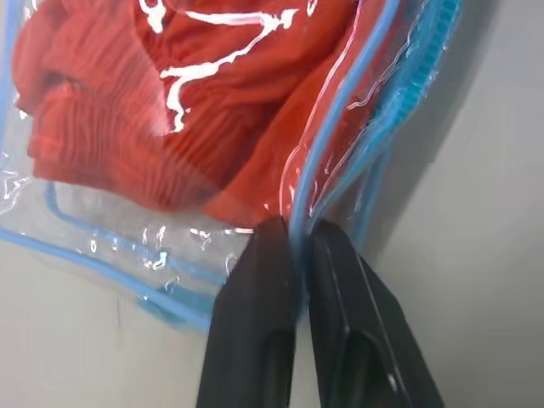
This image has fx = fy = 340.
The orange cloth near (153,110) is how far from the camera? 12 cm
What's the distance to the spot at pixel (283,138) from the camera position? 10 cm
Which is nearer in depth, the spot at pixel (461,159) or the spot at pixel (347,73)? the spot at pixel (347,73)
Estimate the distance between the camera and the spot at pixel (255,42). 10 cm
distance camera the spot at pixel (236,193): 11 cm
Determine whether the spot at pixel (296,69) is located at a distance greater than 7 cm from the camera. yes
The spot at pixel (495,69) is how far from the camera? 10 cm
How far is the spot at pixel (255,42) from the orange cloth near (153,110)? 4 cm
